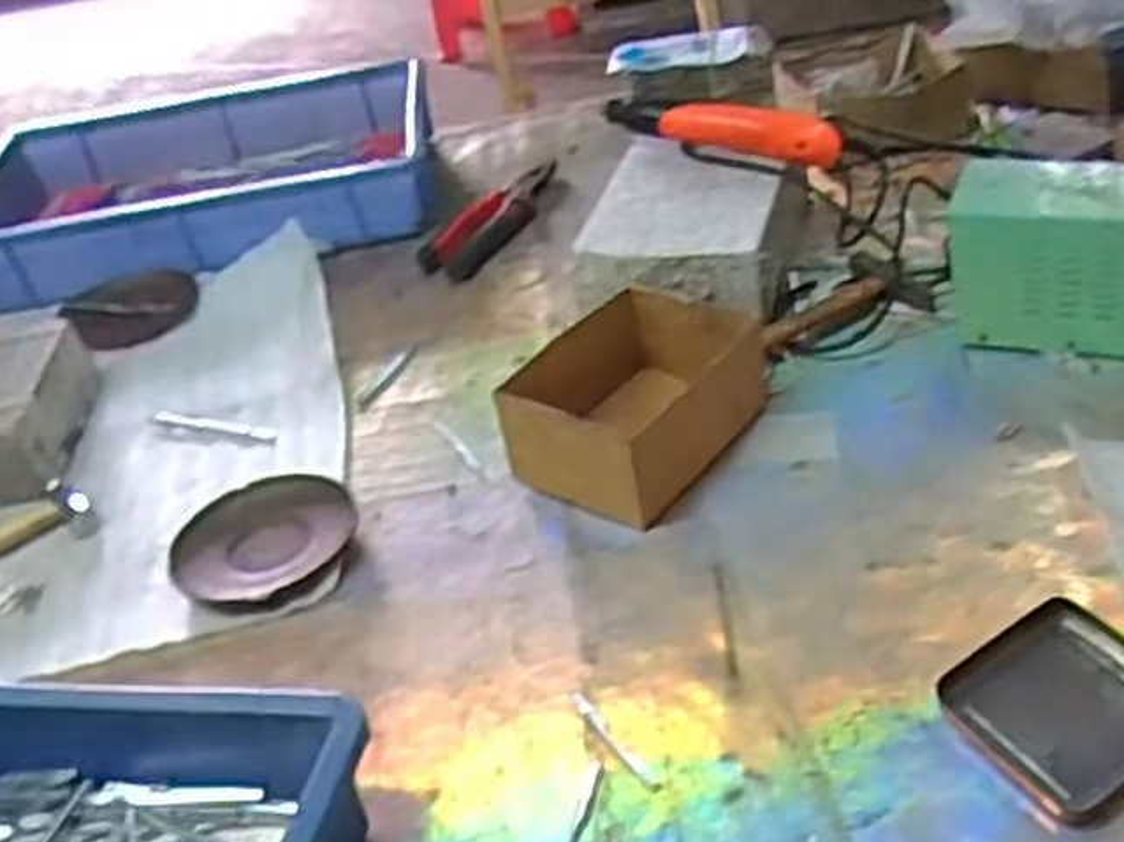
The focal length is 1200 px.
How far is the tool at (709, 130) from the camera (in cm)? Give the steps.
Edges: (605, 106), (843, 146)
Actual size across the view ≈ 19.7 cm
Size in the image = sqrt((843 - 605)^2 + (146 - 106)^2) = 241 px
Distance = focal length * actual size / size in the image = 1200 * 19.7 / 241 = 98.1 cm
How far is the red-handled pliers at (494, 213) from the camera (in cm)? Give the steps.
Edges: (429, 275), (554, 160)
Actual size across the view ≈ 15.7 cm
Size in the image = sqrt((554 - 429)^2 + (275 - 160)^2) = 170 px
Distance = focal length * actual size / size in the image = 1200 * 15.7 / 170 = 110.8 cm
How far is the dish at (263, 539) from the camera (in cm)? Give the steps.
Edges: (174, 585), (349, 492)
Actual size across the view ≈ 12.7 cm
Size in the image = sqrt((349 - 174)^2 + (585 - 492)^2) = 198 px
Distance = focal length * actual size / size in the image = 1200 * 12.7 / 198 = 77.0 cm
